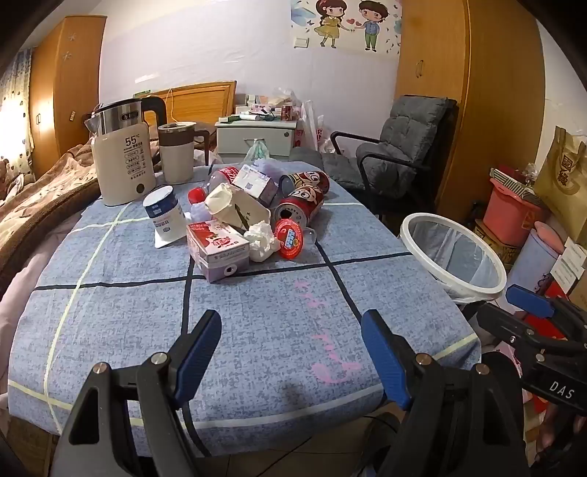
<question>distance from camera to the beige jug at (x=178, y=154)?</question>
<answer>Roughly 0.414 m.</answer>
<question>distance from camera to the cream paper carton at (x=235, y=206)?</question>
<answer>Roughly 0.272 m.</answer>
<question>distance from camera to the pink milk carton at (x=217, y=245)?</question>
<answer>Roughly 0.224 m.</answer>
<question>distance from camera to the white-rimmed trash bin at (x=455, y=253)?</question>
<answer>Roughly 0.424 m.</answer>
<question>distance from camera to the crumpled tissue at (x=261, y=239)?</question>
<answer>Roughly 0.254 m.</answer>
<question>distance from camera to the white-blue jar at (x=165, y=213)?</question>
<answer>Roughly 0.255 m.</answer>
